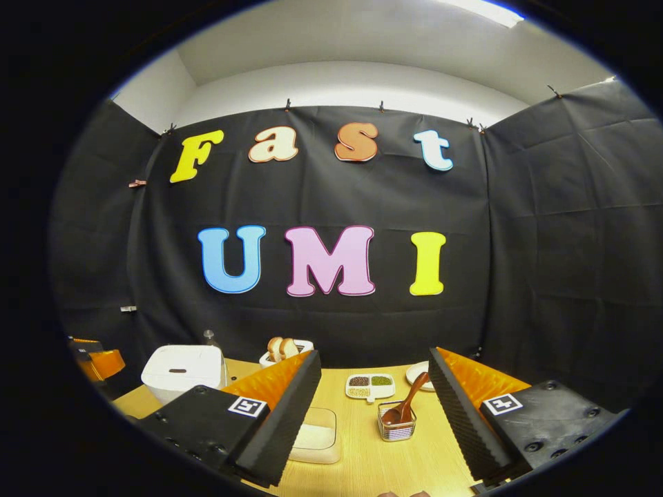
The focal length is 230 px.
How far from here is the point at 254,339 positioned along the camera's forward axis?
2.824ft

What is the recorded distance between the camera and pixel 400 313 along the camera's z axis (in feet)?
2.914

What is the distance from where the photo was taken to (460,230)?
3.173 feet

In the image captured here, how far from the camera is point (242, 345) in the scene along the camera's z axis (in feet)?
2.791

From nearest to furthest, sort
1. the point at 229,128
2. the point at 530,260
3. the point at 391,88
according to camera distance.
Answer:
1. the point at 530,260
2. the point at 229,128
3. the point at 391,88

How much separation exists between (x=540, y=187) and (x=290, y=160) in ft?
4.051

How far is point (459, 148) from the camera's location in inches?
42.56

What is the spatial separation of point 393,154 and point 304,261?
750 millimetres

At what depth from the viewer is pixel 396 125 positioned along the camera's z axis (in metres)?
1.051

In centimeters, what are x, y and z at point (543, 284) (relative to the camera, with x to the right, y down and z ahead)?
(90.4, 17.5, 61.7)

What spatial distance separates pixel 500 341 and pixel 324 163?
131.1 centimetres

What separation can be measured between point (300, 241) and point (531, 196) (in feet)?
3.775

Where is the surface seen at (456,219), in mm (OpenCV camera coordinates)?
(620, -169, 976)

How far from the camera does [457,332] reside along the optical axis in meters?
0.892

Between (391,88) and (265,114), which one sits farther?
(391,88)

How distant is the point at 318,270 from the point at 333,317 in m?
0.226

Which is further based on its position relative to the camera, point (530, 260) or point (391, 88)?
point (391, 88)

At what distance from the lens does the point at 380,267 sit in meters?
0.913

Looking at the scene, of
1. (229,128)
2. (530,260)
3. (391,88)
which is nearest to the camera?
(530,260)

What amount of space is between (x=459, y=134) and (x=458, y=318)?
1.305 m

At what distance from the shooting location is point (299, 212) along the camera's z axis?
921 mm

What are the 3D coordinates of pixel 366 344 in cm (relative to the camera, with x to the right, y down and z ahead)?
(13.5, 46.7, 86.6)

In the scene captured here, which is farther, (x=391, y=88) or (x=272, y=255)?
(x=391, y=88)
